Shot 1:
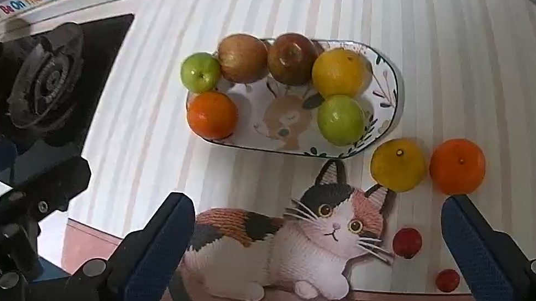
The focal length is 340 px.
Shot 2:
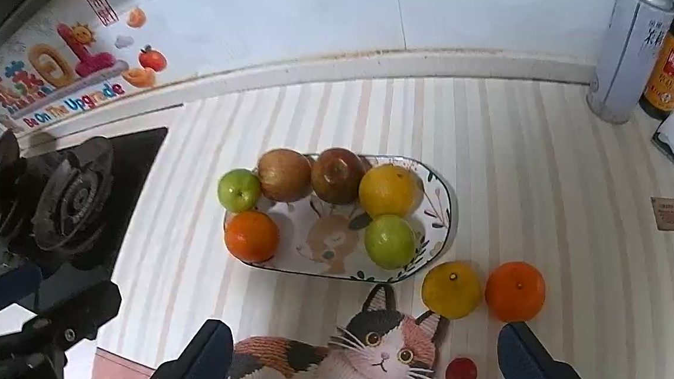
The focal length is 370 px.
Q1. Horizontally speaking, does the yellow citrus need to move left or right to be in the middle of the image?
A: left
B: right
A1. A: left

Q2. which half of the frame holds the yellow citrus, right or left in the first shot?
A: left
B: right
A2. B: right

